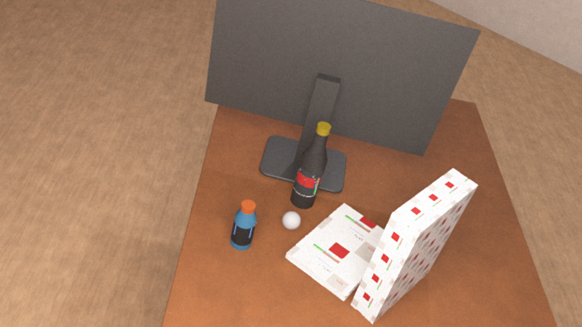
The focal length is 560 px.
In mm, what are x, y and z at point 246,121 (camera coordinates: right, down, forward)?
(-123, -117, 1563)

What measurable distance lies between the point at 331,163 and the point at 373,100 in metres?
0.24

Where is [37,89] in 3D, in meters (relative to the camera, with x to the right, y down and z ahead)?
(-1.166, -0.339, 2.577)

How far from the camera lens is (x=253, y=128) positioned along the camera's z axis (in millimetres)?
1547

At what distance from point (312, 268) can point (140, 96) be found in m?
1.78

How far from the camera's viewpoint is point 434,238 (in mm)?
1083

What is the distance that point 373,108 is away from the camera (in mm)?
1330

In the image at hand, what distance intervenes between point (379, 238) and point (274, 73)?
0.46 metres

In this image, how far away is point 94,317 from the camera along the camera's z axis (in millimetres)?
1773

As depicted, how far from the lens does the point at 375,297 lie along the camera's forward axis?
43.06 inches

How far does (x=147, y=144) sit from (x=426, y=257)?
160.9 cm

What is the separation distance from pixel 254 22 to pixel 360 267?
586mm

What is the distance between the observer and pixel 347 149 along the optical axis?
155.9 centimetres

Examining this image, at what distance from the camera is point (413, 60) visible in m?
1.24

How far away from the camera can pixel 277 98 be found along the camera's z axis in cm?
135.1

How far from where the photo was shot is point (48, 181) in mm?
2167

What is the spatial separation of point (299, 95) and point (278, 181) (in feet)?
0.73

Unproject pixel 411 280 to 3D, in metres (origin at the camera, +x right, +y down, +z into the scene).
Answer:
(0.254, 0.245, 1.169)
